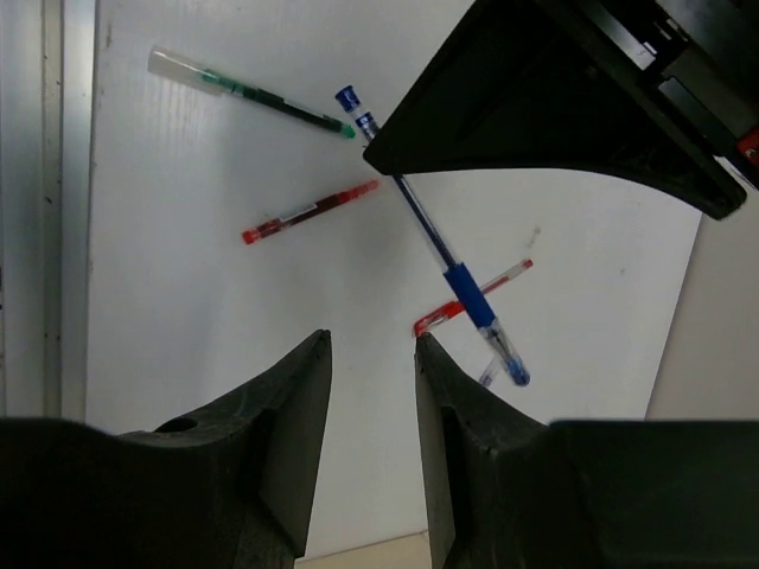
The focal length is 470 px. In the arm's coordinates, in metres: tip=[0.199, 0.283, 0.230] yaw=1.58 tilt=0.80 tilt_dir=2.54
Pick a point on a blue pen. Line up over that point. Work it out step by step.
Blue pen: pixel (445, 254)
Going straight down, the gripper lands at: (229, 244)
Error right in the image: about 0.051 m
Error up in the image: about 0.019 m (as if seen from straight overhead; perspective puts the point's pixel below the landing spot)
Image right, in the arm's axes = (cos(yaw), sin(yaw)) = (cos(1.58), sin(1.58)) = (-0.009, 1.000)
Image up, in the arm's axes = (-sin(yaw), cos(yaw)) = (-1.000, -0.009)
Move = error right * image right + error up * image up = 0.051 * (-0.009, 1.000) + 0.019 * (-1.000, -0.009) = (-0.019, 0.051) m
New position = tip + move = (0.199, 0.283) + (-0.019, 0.051) = (0.180, 0.334) m
Distance to move = sqrt((-0.019)^2 + 0.051^2) = 0.054 m
Lined up before the move (within 0.02 m)? 0.054 >= 0.02, so no
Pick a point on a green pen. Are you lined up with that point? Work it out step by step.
Green pen: pixel (255, 97)
Going straight down, the gripper lands at: (229, 244)
Error right in the image: about 0.023 m
Error up in the image: about 0.099 m
Image right, in the arm's axes = (cos(yaw), sin(yaw)) = (cos(1.58), sin(1.58)) = (-0.009, 1.000)
Image up, in the arm's axes = (-sin(yaw), cos(yaw)) = (-1.000, -0.009)
Move = error right * image right + error up * image up = 0.023 * (-0.009, 1.000) + 0.099 * (-1.000, -0.009) = (-0.099, 0.022) m
New position = tip + move = (0.199, 0.283) + (-0.099, 0.022) = (0.100, 0.305) m
Distance to move = sqrt((-0.099)^2 + 0.022^2) = 0.101 m
Lined up (within 0.02 m)? 0.101 >= 0.02, so no
